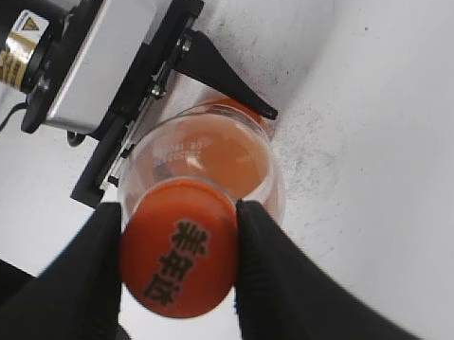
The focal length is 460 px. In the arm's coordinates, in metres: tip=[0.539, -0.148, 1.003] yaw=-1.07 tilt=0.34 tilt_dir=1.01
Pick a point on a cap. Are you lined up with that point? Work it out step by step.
Cap: at (179, 238)
Where the gripper would land: (180, 239)
Gap right in the picture ≈ 0.002 m
Gap up in the picture ≈ 0.006 m
Picture right, in the arm's axes = (cos(yaw), sin(yaw)) = (cos(-1.07), sin(-1.07)) = (0.480, -0.877)
Picture up, in the arm's axes = (-sin(yaw), cos(yaw)) = (0.877, 0.480)
Move = gap right * picture right + gap up * picture up = 0.002 * (0.480, -0.877) + 0.006 * (0.877, 0.480) = (0.006, 0.001) m
Target = tip + move = (0.539, -0.148) + (0.006, 0.001) = (0.545, -0.147) m
Distance to move = sqrt(0.006^2 + 0.001^2) = 0.006 m
Lined up (within 0.02 m)? 0.006 < 0.02, so yes
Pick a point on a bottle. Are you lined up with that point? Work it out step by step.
Bottle: at (207, 159)
Where the gripper would land: (180, 239)
Gap right in the picture ≈ 0.005 m
Gap up in the picture ≈ 0.017 m
Picture right, in the arm's axes = (cos(yaw), sin(yaw)) = (cos(-1.07), sin(-1.07)) = (0.480, -0.877)
Picture up, in the arm's axes = (-sin(yaw), cos(yaw)) = (0.877, 0.480)
Move = gap right * picture right + gap up * picture up = 0.005 * (0.480, -0.877) + 0.017 * (0.877, 0.480) = (0.017, 0.004) m
Target = tip + move = (0.539, -0.148) + (0.017, 0.004) = (0.556, -0.144) m
Distance to move = sqrt(0.017^2 + 0.004^2) = 0.017 m
Lined up (within 0.02 m)? 0.017 < 0.02, so yes
